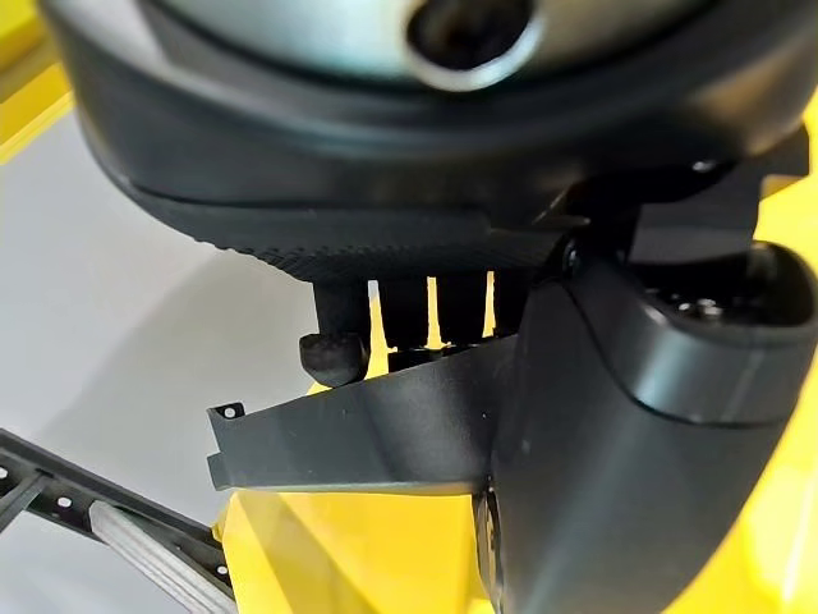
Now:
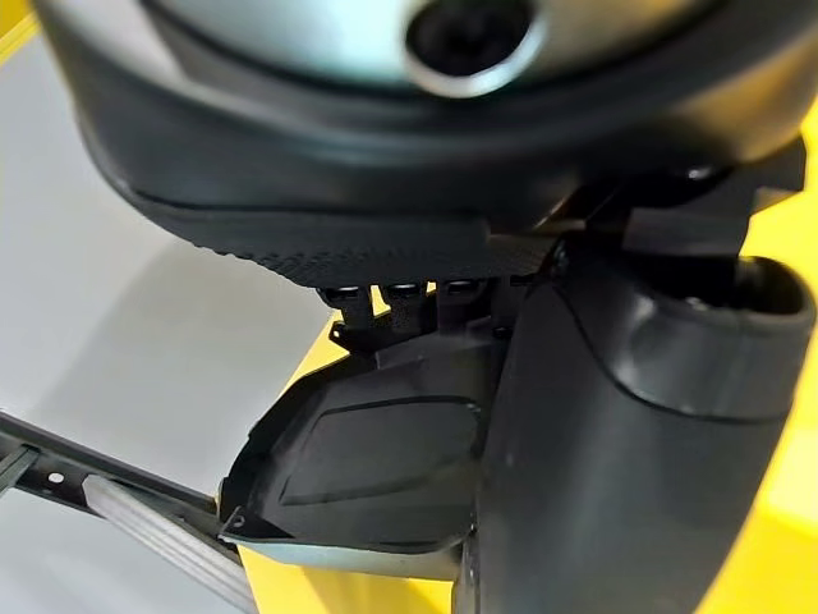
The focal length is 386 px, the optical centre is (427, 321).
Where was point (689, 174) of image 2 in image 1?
on the gripper
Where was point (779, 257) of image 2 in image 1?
hidden
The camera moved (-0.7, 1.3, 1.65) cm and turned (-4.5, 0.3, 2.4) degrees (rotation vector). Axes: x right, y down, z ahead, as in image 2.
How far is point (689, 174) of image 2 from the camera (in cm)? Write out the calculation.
Match in image 1: it moves with the camera, so can't triangulate
Estimated depth ≈ 5.2 cm
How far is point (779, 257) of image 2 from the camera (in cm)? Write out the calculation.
Match in image 1: hidden, so can't triangulate
Estimated depth ≈ 23.1 cm
